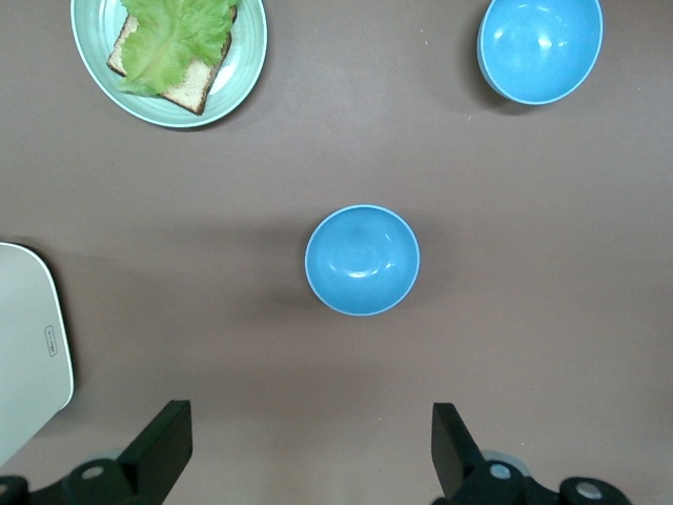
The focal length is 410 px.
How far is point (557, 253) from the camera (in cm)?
54.3
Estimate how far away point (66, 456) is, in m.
0.574
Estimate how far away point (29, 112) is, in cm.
45.4
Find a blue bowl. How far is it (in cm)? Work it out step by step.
Pixel: (363, 255)
Endpoints: (305, 260), (419, 260)
Size in the image = 419 − 305 = 114 px
True size ≈ 13.6 cm
Depth = focal length × true size ÷ size in the image = 410 × 13.6 ÷ 114 = 48.9 cm
